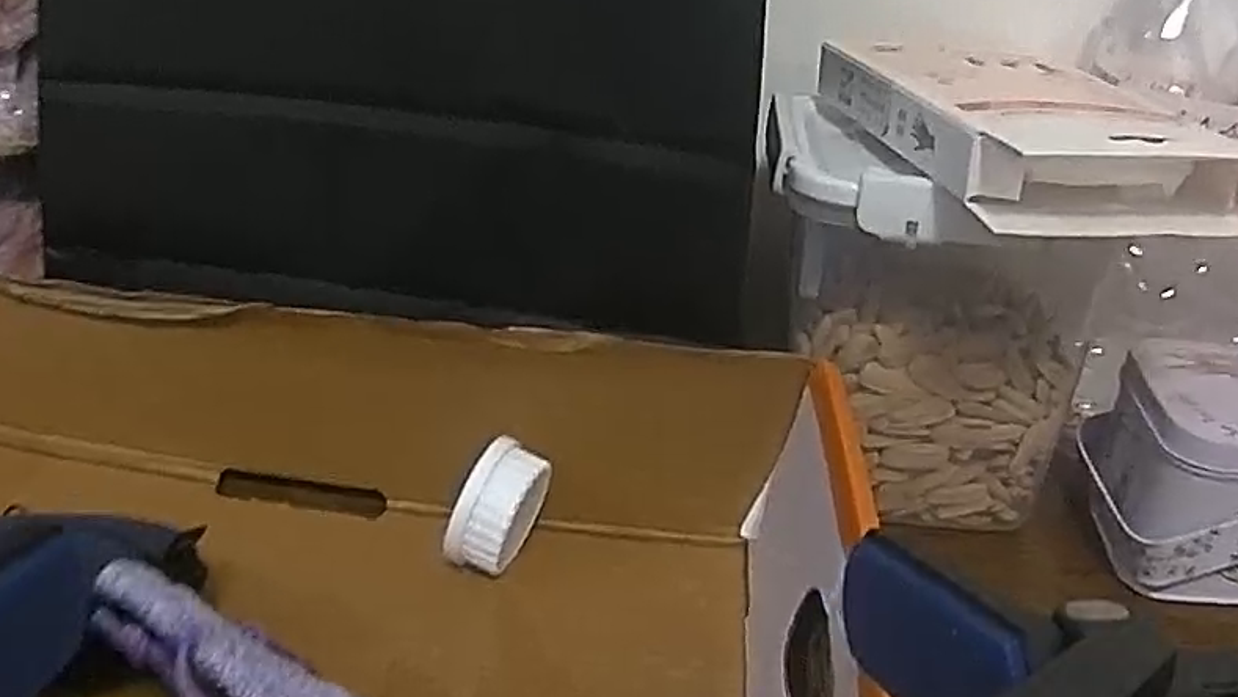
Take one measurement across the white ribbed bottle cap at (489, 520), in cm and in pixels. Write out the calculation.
Actual size ≈ 3.8 cm
Endpoints: (468, 565), (525, 450)
Apparent size = √((525 − 468)² + (565 − 450)²) = 128 px
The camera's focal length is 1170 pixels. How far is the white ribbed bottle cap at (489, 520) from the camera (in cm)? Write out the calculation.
Distance = focal length × actual size ÷ apparent size = 1170 × 3.8 ÷ 128 = 34.7 cm
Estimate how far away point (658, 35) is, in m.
0.33
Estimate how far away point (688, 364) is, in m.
0.34
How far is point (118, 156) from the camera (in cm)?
40.0
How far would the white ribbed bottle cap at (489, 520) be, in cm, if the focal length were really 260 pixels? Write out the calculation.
Distance = focal length × actual size ÷ apparent size = 260 × 3.8 ÷ 128 = 7.7 cm
